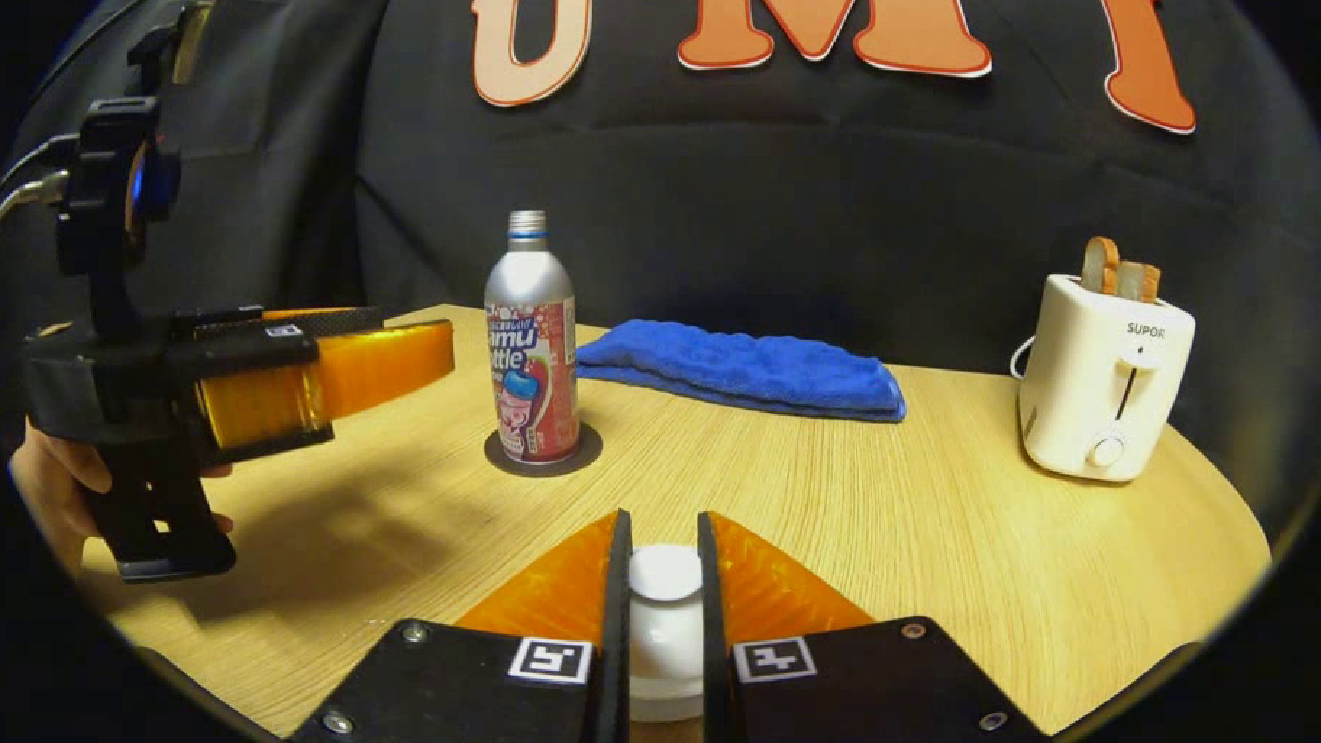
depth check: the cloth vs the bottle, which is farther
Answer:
cloth
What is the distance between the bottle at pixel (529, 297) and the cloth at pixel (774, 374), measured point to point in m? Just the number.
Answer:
0.28
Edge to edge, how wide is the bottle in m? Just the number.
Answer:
0.06
